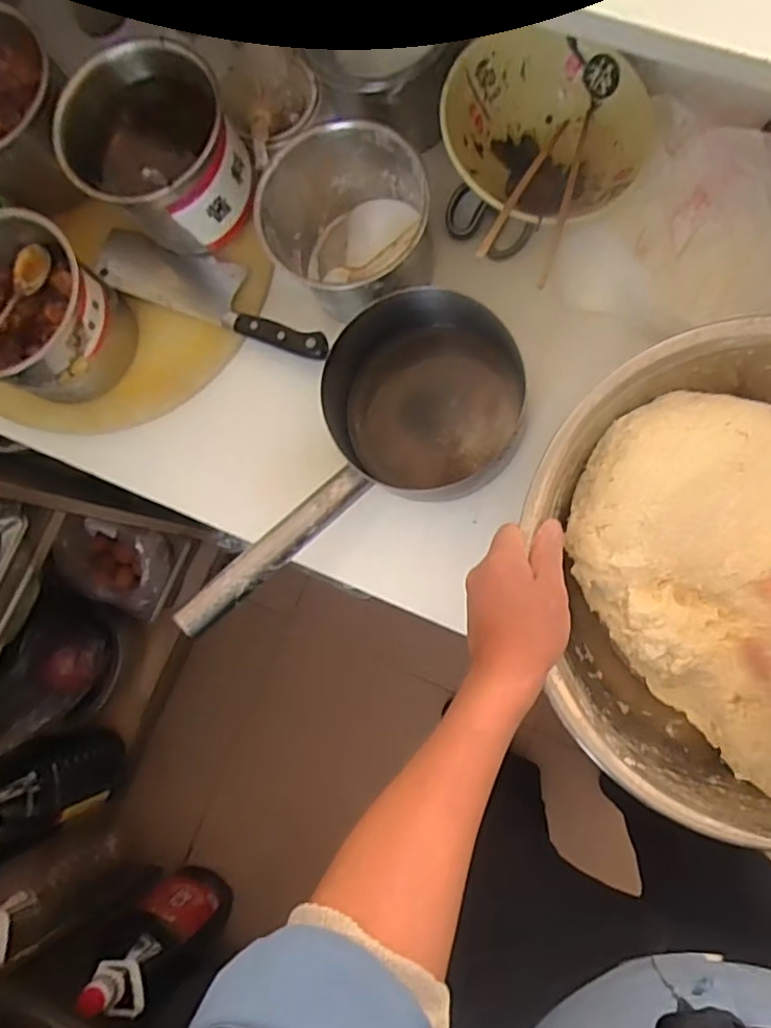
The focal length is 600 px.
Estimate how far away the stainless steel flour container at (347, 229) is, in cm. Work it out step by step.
Opposite edges: (343, 119), (343, 325)
Actual size ≈ 19.8 cm
Apparent size = 325 - 119 = 206 px
Distance from the camera = focal length · actual size / apparent size = 600 · 19.8 / 206 = 57.7 cm
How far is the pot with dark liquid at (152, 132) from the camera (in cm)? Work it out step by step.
Opposite edges: (163, 37), (165, 246)
Actual size ≈ 20.0 cm
Apparent size = √((165 - 163)² + (246 - 37)²) = 209 px
Distance from the camera = focal length · actual size / apparent size = 600 · 20.0 / 209 = 57.4 cm
